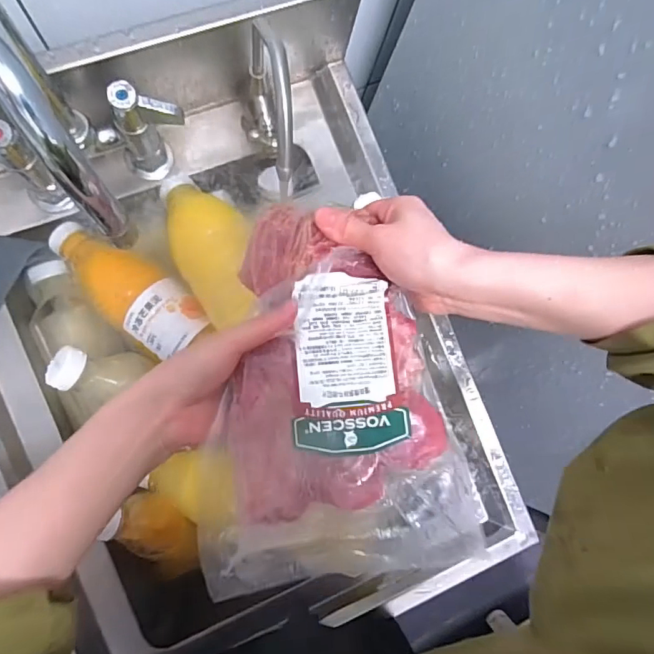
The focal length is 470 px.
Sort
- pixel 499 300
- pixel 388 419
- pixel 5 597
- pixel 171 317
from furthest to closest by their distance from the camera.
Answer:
pixel 171 317
pixel 388 419
pixel 499 300
pixel 5 597

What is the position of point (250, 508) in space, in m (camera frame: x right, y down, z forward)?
(-0.050, 0.119, 0.297)

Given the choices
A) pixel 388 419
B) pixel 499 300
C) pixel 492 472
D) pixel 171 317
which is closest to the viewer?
pixel 499 300

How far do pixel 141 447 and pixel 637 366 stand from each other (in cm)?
29.5

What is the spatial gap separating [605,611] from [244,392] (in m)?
0.230

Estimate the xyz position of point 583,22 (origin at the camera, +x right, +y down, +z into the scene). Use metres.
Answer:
(0.189, -0.223, 0.362)

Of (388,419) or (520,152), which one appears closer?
(388,419)

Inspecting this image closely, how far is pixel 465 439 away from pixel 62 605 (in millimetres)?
409

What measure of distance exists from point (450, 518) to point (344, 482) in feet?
0.866

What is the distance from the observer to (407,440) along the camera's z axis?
0.311 meters

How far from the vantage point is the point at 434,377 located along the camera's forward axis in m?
0.526

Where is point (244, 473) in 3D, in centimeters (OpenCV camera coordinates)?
(-5.5, 9.8, 30.3)

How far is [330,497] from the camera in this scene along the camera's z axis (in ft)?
0.990

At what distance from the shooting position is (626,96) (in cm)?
35.4

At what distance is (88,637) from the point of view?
0.440 m

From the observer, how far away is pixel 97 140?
42.9cm

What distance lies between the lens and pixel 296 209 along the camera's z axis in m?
0.343

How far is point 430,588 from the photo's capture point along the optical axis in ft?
1.598

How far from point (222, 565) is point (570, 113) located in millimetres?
438

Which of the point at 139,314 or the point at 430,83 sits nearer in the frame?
the point at 139,314

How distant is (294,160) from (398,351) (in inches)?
11.95

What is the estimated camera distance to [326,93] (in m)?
0.532

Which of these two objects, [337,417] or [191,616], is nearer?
[337,417]
